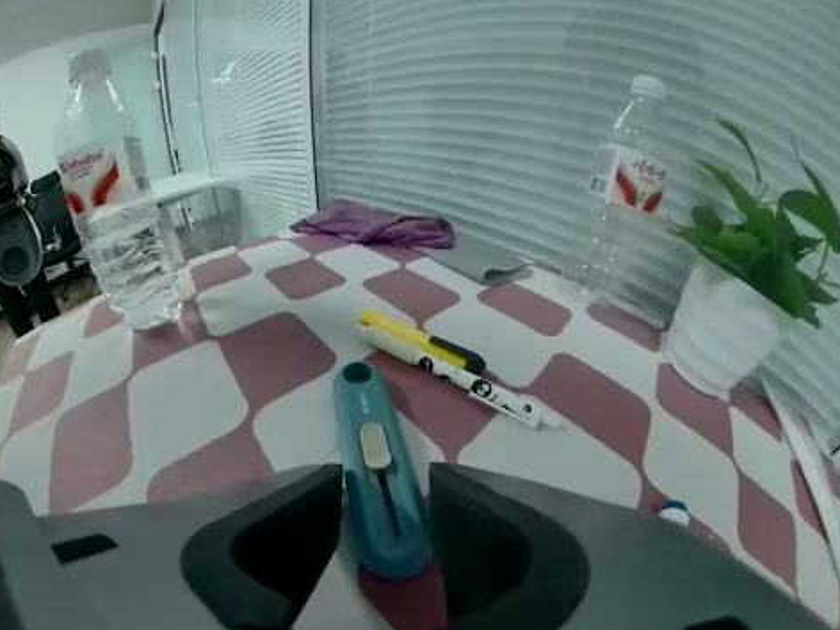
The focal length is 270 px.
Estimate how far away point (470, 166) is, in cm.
36.4
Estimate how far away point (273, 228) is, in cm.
90.7
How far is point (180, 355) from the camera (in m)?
0.17
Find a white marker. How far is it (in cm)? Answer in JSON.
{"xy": [520, 408], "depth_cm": 13.8}
